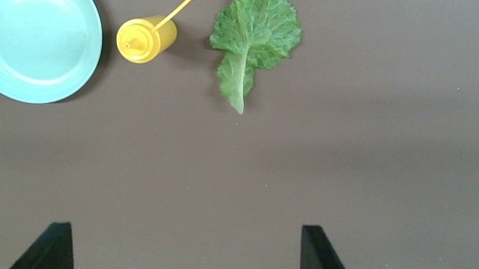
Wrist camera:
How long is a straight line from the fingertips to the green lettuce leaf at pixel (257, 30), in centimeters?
Approximately 40.0 cm.
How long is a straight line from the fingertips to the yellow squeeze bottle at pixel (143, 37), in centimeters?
Approximately 27.4 cm.
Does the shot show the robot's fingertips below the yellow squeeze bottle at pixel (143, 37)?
Yes.
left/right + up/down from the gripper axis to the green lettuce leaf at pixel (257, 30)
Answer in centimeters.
Right by 7.0 cm / up by 10.0 cm.
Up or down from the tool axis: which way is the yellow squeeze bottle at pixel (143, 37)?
Up.
